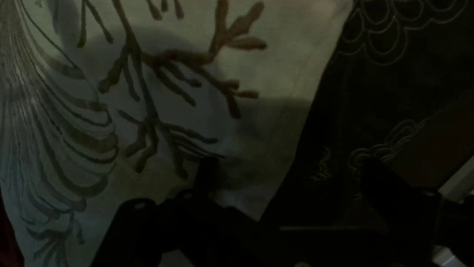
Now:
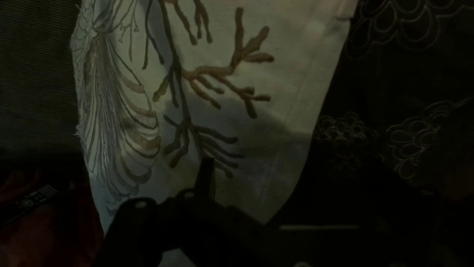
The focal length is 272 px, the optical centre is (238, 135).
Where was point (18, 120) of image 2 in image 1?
out of view
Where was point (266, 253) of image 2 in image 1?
on the gripper
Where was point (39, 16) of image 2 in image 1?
out of view
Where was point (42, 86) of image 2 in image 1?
out of view
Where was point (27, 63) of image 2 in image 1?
out of view
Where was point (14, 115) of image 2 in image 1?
out of view
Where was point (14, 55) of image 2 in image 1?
out of view
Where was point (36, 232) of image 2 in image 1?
out of view
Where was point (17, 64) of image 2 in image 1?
out of view
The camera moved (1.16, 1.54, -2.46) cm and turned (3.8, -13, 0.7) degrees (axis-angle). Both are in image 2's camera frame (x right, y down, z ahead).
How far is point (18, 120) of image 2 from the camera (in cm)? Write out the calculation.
Match in image 1: out of view, so can't triangulate
Estimated depth ≈ 65.2 cm
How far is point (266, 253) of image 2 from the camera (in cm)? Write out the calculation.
Match in image 1: it moves with the camera, so can't triangulate
Estimated depth ≈ 7.4 cm
